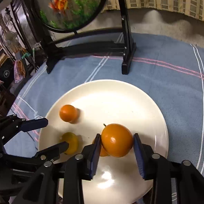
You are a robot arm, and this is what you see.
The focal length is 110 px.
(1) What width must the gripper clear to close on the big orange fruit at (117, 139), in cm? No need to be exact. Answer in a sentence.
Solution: The big orange fruit at (117, 139) is roughly 3 cm across.
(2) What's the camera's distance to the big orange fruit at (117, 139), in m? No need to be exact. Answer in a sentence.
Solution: The big orange fruit at (117, 139) appears at a camera distance of 0.10 m.
